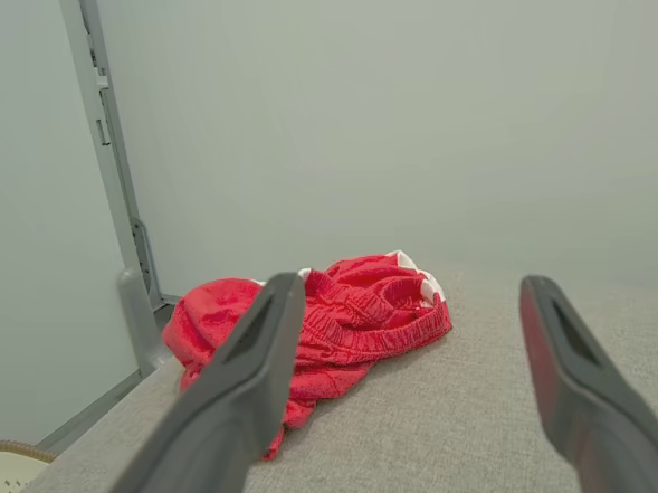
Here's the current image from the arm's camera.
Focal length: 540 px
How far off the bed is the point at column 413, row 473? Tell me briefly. The point at column 413, row 473 is 0.000m above the bed.
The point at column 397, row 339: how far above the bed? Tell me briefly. Measured up from the bed, the point at column 397, row 339 is at 0.025m.
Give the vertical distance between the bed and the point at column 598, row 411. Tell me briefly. Measured up from the bed, the point at column 598, row 411 is at 0.188m.
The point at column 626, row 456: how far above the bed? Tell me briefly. Measured up from the bed, the point at column 626, row 456 is at 0.188m.
